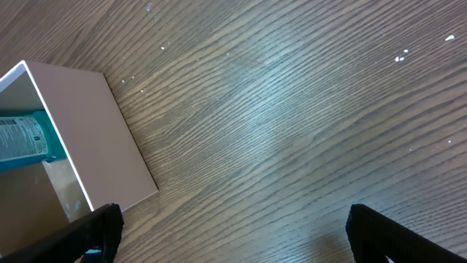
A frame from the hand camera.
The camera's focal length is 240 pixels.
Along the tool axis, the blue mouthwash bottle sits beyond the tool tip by 19.7 cm.
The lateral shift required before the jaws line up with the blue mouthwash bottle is 26.3 cm left.
